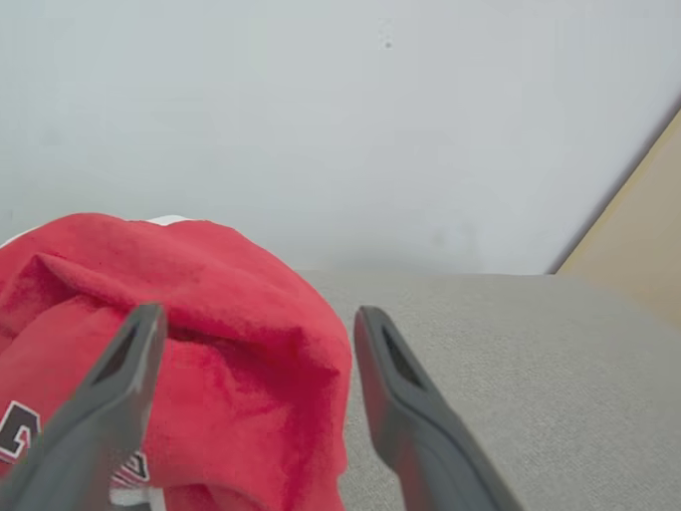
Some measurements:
the camera and pixel (600, 8) less than 140 centimetres apart? (Y/N)
=> Y
Compute the norm of the vector from the grey seat at (575, 408) to pixel (245, 375). Report lengths in centimeters.
=> Approximately 30.3 centimetres.
what depth is pixel (46, 110) at
Report lengths in centimeters.
=> The camera is 44.1 centimetres from pixel (46, 110).
Depth of pixel (563, 26) minus depth of pixel (245, 375) in centimeters?
=> Estimated 58.8 centimetres.
Which object lies further away from the lens, the grey seat at (575, 408) or pixel (147, 91)?
=> Looks like pixel (147, 91).
